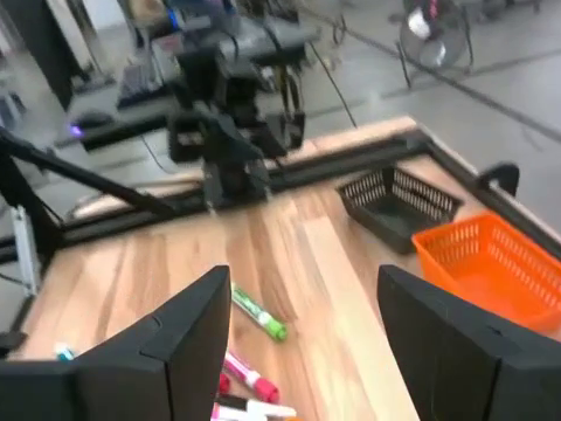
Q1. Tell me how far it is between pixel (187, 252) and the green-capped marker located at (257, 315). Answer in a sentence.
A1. The real-world distance between pixel (187, 252) and the green-capped marker located at (257, 315) is approximately 20.4 cm.

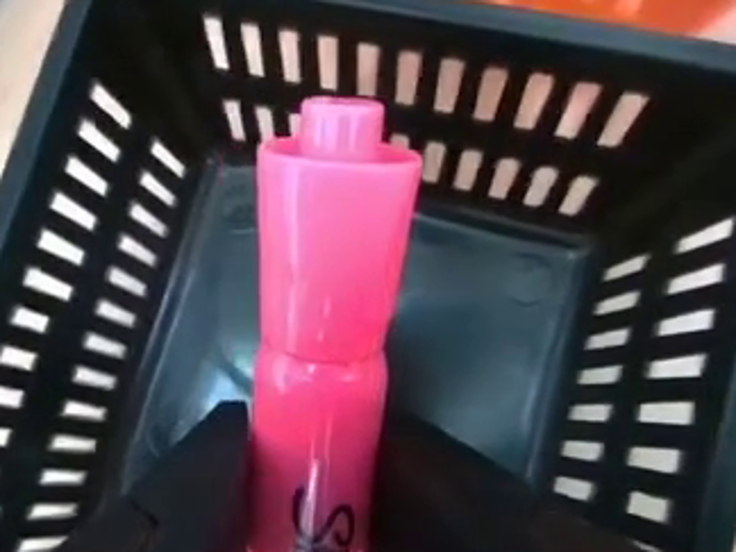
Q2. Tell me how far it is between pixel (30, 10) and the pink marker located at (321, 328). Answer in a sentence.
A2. The real-world distance between pixel (30, 10) and the pink marker located at (321, 328) is approximately 14.5 cm.

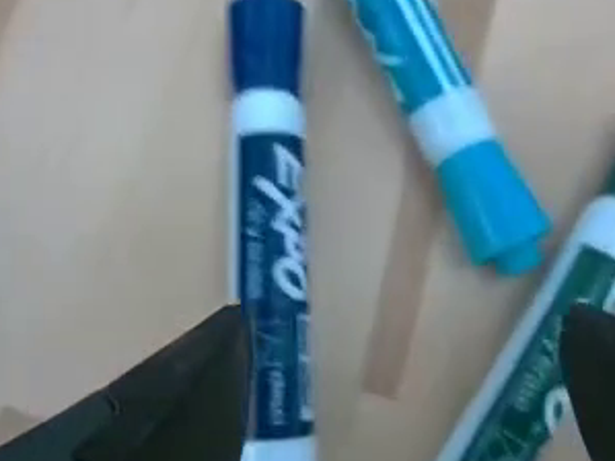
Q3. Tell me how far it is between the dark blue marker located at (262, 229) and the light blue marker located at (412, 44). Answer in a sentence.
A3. The real-world distance between the dark blue marker located at (262, 229) and the light blue marker located at (412, 44) is approximately 5.3 cm.

